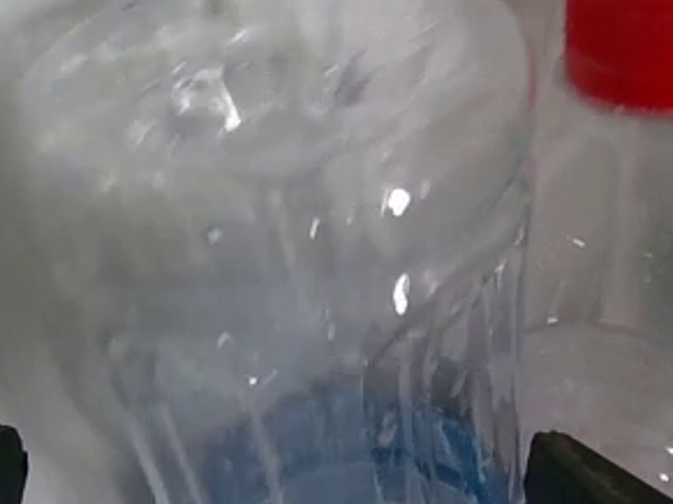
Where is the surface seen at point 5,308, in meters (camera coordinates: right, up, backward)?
(-0.054, -0.009, -0.147)

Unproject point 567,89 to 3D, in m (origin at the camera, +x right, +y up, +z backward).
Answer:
(0.041, 0.029, -0.168)

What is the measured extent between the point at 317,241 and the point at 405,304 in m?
0.021

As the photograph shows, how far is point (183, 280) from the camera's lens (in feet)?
0.510

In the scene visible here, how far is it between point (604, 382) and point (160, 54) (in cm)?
9.9

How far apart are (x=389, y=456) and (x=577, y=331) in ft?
0.145

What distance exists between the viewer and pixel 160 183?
0.485ft

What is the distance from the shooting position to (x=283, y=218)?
0.516ft

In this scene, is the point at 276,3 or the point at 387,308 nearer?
the point at 276,3

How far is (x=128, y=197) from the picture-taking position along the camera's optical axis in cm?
14.7

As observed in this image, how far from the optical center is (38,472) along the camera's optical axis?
6.53 inches

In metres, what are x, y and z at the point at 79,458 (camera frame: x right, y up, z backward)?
(-0.049, -0.040, -0.170)

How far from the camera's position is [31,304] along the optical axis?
149mm

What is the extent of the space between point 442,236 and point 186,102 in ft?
0.179

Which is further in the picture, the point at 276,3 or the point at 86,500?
the point at 86,500

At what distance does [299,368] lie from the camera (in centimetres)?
16.2

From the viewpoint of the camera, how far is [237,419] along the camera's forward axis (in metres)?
0.160

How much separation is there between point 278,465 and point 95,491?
44mm

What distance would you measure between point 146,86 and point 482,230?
0.070 m

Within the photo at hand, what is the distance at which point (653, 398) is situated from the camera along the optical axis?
0.169 meters
